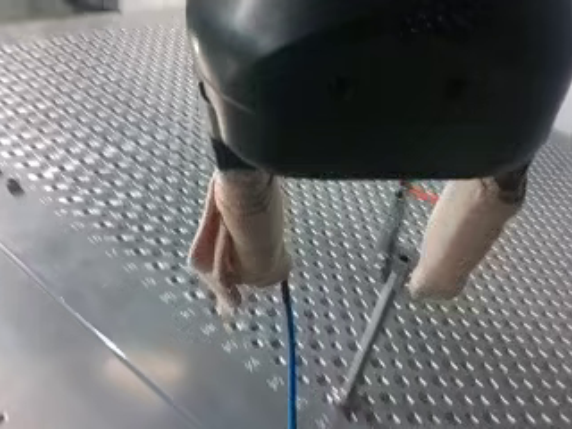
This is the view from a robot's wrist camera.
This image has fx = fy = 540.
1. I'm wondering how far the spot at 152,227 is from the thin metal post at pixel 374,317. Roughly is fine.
0.22 metres.
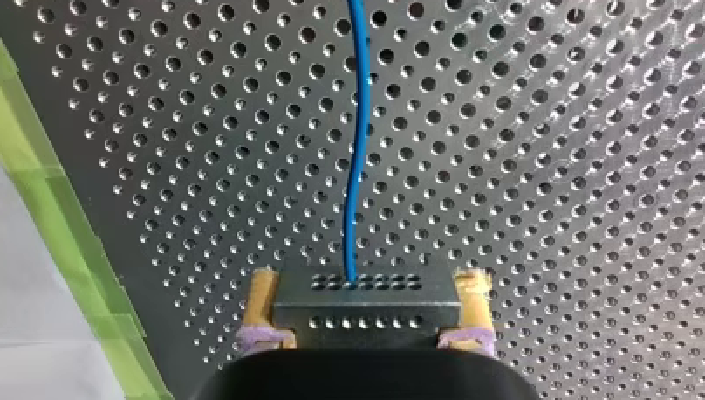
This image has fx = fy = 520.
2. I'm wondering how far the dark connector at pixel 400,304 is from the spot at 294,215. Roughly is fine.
0.25 metres.
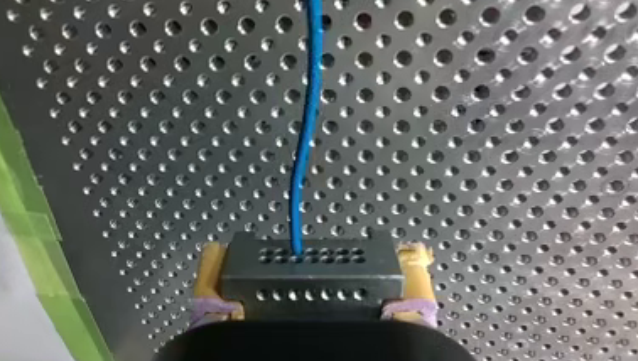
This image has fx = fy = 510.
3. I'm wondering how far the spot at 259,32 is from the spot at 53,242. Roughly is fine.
0.24 metres.
